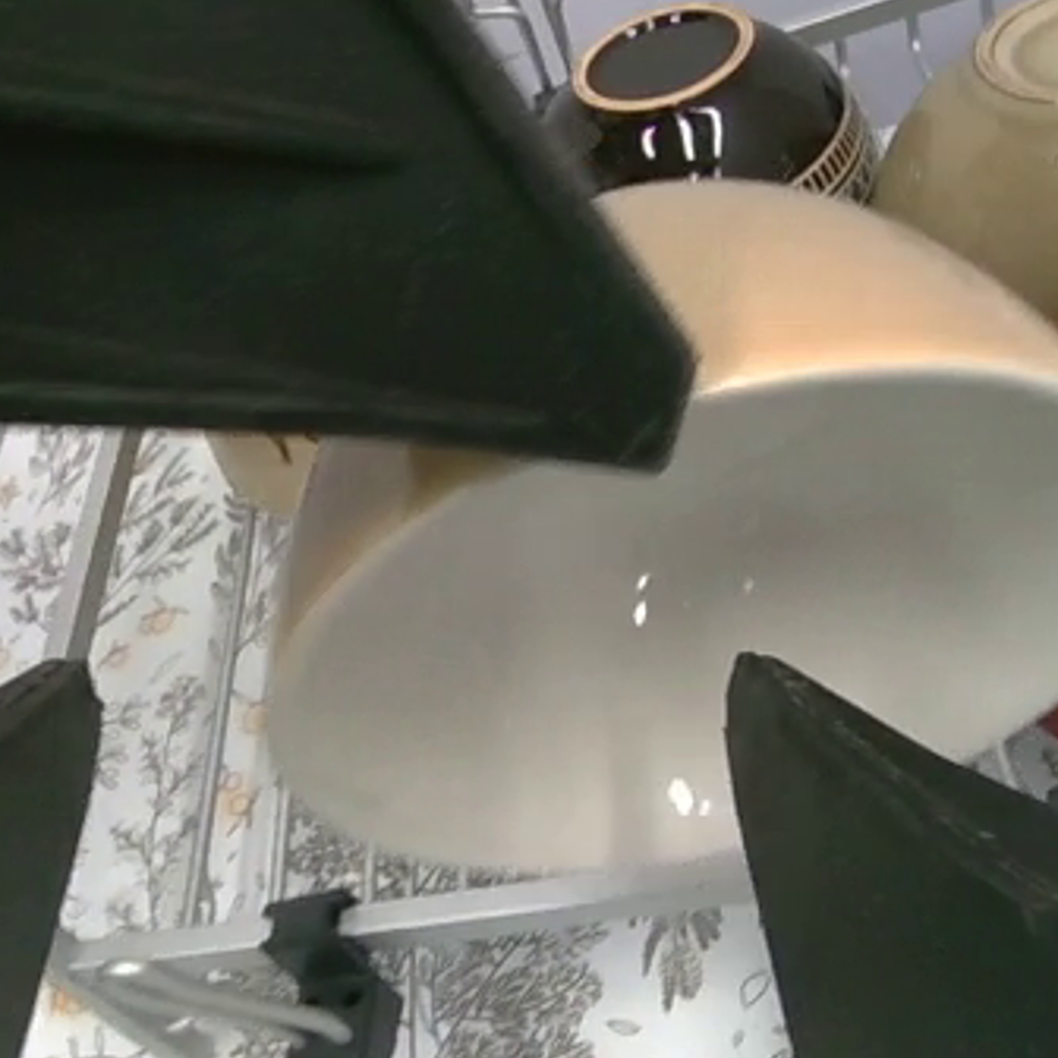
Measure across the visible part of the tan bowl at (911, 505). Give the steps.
Physical size: about 10.1 cm
Edge pixels: (388, 845), (1005, 293)
Size in the image = sqrt((1005 - 388)^2 + (845 - 293)^2) = 828 px
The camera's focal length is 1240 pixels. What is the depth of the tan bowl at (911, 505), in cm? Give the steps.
Depth = focal length * physical size / size in the image = 1240 * 10.1 / 828 = 15.1 cm
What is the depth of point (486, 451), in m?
0.11
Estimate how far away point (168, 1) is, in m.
0.09
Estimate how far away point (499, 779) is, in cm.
16.8
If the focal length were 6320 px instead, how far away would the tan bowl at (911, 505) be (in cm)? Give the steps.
Depth = focal length * physical size / size in the image = 6320 * 10.1 / 828 = 77.1 cm
